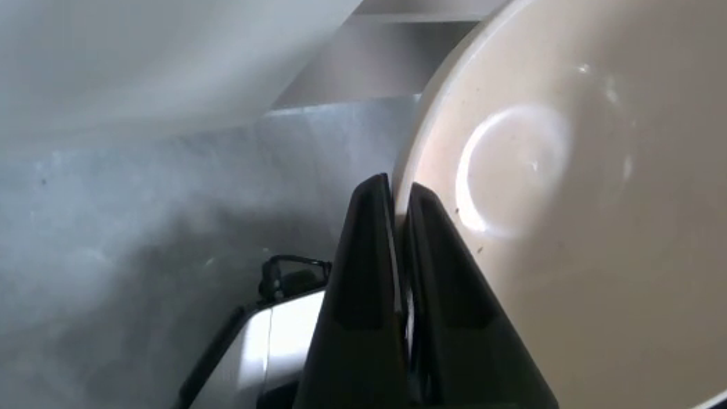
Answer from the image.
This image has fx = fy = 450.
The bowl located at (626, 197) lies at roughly sixteen centimetres from the camera.
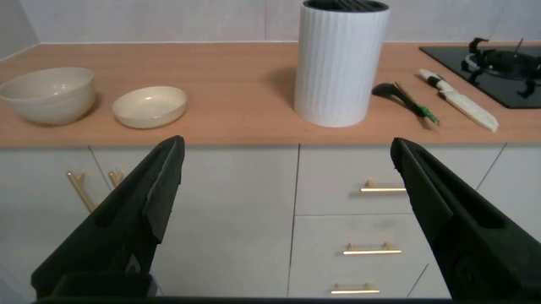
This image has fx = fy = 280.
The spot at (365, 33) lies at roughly forty centimetres from the camera.
